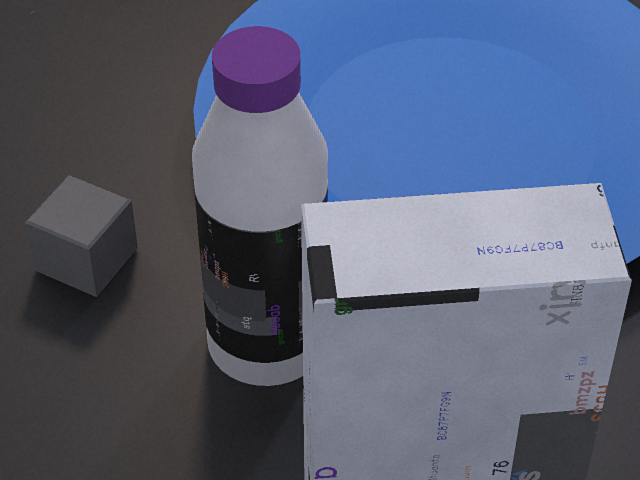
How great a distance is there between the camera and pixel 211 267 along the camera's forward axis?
57.5 cm

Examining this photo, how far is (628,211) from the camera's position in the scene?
0.661m

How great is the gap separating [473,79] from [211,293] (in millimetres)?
209

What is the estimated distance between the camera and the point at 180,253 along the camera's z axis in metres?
0.662

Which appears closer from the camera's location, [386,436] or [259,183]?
[386,436]

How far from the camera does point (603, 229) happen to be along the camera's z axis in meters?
0.441

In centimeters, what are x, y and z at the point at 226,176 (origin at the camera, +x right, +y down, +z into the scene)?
(-3.3, -2.2, 53.4)

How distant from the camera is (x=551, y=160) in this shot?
69.5 cm

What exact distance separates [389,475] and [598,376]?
0.248 ft

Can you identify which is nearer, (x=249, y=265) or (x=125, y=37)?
(x=249, y=265)

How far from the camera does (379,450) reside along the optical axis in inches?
18.82

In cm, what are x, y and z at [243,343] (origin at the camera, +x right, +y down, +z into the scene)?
(-3.0, 4.0, 59.6)

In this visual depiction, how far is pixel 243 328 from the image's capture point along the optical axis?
58.9cm

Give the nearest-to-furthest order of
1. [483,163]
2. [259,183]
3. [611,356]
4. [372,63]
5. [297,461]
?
1. [611,356]
2. [259,183]
3. [297,461]
4. [483,163]
5. [372,63]

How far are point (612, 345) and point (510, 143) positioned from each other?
0.264 meters

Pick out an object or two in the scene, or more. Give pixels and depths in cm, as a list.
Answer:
- cube [82, 235]: 62.6 cm

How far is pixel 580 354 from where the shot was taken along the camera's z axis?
0.452 metres

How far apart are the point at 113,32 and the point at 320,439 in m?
0.350
